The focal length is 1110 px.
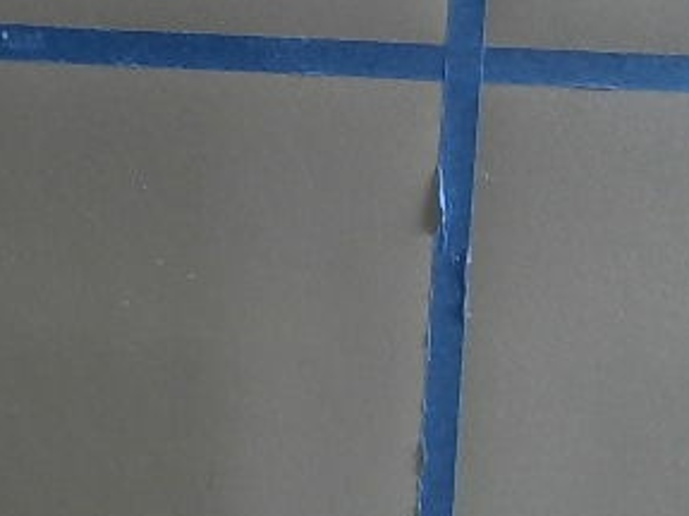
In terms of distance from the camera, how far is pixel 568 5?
0.30 metres

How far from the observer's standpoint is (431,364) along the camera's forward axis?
309 mm

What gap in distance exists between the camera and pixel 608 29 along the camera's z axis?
30.0 centimetres

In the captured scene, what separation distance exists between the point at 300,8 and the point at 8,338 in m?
0.12

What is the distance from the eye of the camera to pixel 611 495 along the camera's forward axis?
12.35 inches

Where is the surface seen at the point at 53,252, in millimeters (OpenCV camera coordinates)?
(-81, -2, 306)

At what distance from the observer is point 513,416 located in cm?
31.1

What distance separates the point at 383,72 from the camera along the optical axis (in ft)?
0.99

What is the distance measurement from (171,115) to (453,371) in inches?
4.15

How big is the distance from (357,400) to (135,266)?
0.238 feet

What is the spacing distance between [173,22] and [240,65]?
0.02 m

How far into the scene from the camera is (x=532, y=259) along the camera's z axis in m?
0.31

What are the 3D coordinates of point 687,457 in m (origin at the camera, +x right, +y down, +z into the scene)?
(0.095, 0.055, 0.313)

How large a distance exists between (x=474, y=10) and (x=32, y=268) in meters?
0.14

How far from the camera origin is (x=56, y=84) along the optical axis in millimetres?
301

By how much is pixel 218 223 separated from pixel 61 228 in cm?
4.4

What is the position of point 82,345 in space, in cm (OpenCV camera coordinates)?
(-7.4, 2.5, 30.9)

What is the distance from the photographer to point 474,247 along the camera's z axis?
306 mm
